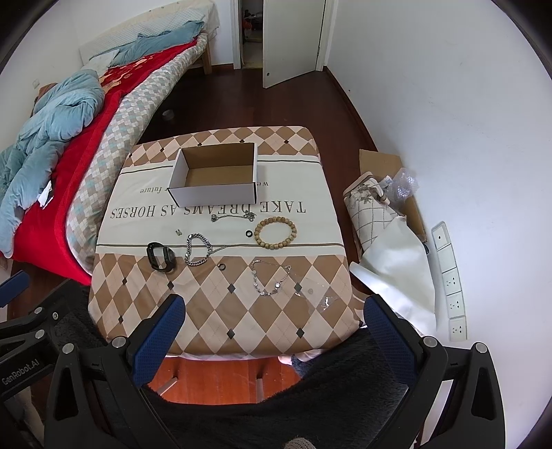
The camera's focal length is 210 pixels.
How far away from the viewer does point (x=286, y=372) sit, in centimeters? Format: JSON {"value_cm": 68}
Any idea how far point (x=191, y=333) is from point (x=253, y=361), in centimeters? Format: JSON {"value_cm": 47}
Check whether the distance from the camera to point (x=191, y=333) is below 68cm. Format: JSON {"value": true}
